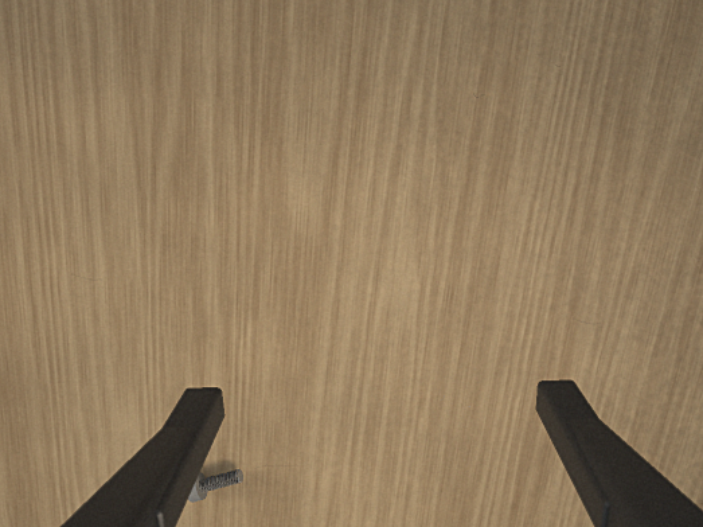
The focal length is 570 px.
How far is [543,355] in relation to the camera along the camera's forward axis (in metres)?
0.313

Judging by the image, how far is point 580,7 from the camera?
25.9cm

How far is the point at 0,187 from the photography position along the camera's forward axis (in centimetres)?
29.2

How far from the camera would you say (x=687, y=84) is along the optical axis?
26.8 cm

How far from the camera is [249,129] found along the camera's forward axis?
280 mm

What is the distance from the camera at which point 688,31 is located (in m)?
0.261

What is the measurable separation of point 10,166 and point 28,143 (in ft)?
0.052

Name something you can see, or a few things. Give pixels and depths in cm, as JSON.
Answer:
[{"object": "bolt", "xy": [214, 483], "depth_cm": 33.1}]

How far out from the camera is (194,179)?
0.288m

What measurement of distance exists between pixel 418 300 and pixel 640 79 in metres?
0.154

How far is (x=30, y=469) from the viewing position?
34.4 centimetres

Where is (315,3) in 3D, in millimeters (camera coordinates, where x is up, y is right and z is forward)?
(120, -16, 262)

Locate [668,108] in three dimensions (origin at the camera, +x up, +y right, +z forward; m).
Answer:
(0.076, 0.155, 0.271)

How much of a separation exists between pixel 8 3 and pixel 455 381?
0.289 meters
